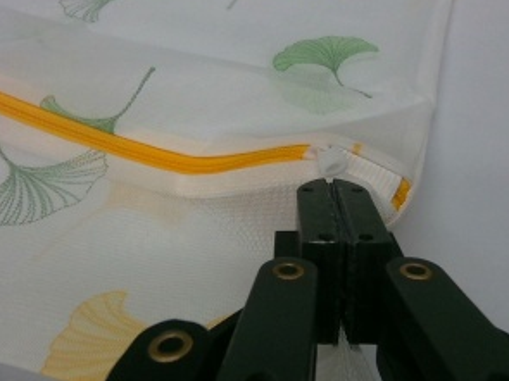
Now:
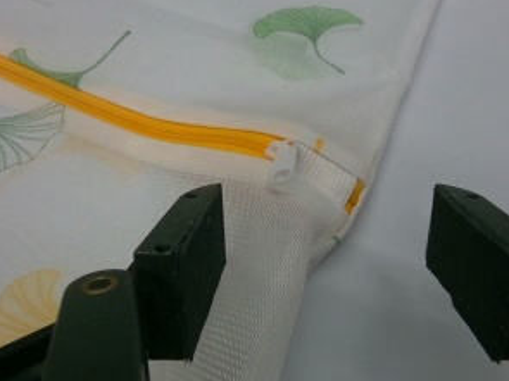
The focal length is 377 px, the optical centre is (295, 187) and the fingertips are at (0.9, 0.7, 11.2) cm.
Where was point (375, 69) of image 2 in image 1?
[399, 93]
